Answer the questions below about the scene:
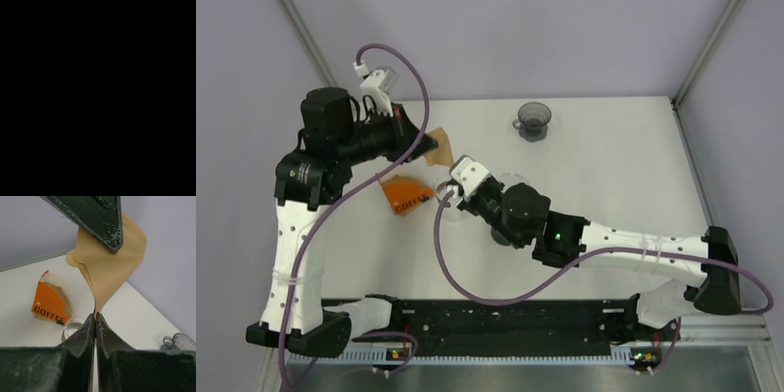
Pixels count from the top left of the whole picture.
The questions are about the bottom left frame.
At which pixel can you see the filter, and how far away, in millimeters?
(108, 265), 143 millimeters

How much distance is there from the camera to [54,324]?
0.518m

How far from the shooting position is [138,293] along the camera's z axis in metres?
0.765

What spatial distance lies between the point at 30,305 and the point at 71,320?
0.205 m

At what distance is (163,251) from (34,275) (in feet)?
1.684

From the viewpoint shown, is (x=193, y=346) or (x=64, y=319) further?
(x=193, y=346)

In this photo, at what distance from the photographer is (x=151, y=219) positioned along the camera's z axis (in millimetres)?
615

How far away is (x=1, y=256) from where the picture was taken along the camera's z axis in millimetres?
616

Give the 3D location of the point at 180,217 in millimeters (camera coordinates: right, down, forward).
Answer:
(285, -264, 547)

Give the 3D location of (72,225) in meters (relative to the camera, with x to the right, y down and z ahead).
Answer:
(-0.120, -0.328, 0.764)

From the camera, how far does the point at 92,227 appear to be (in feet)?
0.406

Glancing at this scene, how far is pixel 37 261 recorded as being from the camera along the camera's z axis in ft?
2.261

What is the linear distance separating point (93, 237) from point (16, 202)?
0.532 m

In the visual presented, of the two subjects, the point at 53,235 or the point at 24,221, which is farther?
the point at 53,235

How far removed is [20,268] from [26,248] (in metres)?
0.105

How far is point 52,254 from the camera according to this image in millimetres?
779

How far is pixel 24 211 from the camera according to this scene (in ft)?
1.840
